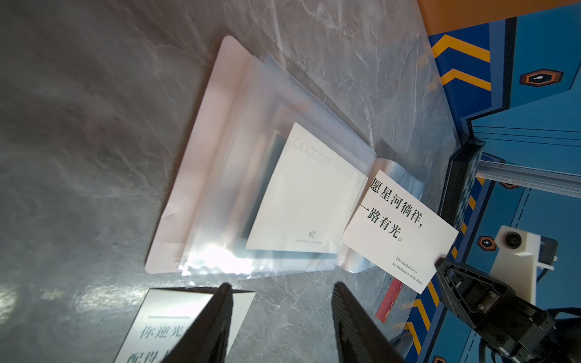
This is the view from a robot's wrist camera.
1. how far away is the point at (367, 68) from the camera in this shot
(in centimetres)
The depth is 21.7 centimetres.
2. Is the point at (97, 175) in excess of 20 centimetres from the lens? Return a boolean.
False
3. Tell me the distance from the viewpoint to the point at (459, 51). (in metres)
Close to 0.331 metres.
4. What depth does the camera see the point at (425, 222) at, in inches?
That's 10.3 inches.
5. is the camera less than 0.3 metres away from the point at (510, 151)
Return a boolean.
False
